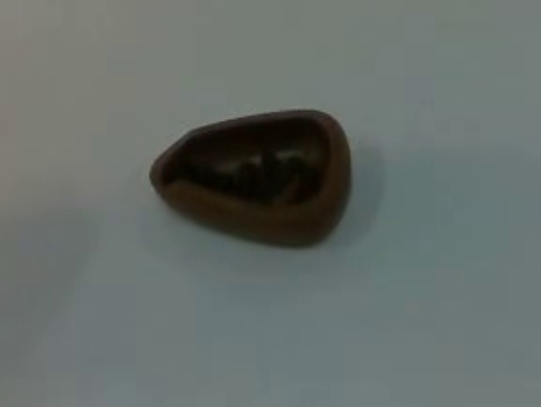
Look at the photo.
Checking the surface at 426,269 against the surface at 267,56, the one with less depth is the surface at 426,269.
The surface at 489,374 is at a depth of 47 centimetres.
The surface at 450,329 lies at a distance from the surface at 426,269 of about 4 centimetres.
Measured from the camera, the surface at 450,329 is 49 centimetres away.
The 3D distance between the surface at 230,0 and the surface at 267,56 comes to 6 centimetres.
